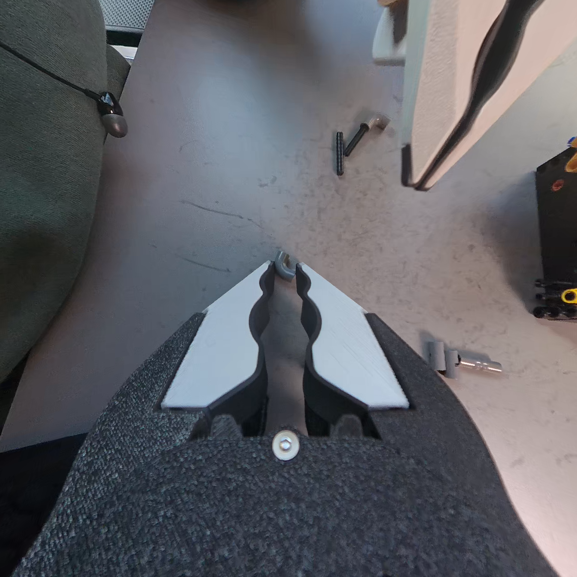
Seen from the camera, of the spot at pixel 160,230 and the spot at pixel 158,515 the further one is the spot at pixel 160,230.
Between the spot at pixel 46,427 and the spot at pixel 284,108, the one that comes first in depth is the spot at pixel 46,427.
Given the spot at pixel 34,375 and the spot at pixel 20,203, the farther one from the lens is the spot at pixel 34,375.
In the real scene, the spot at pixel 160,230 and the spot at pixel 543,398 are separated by 25.8 centimetres, point to point.
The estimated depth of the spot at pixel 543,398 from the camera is 14.4 centimetres.
